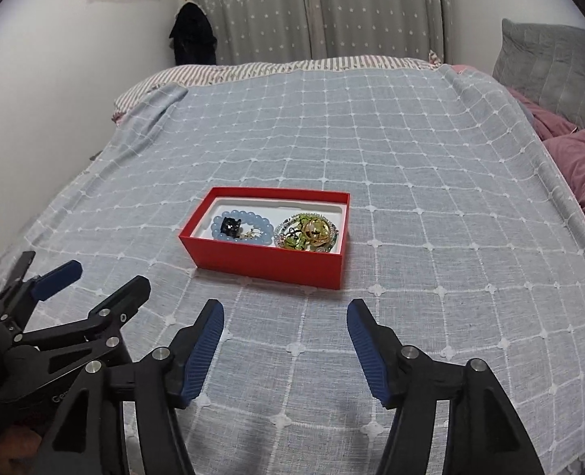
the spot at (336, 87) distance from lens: 697 mm
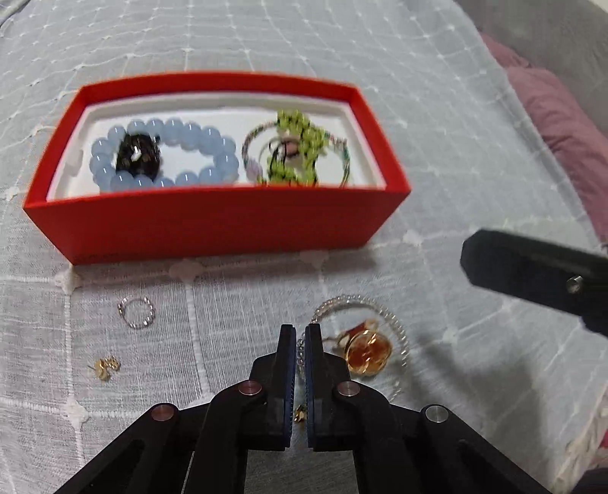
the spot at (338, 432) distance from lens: 68 mm
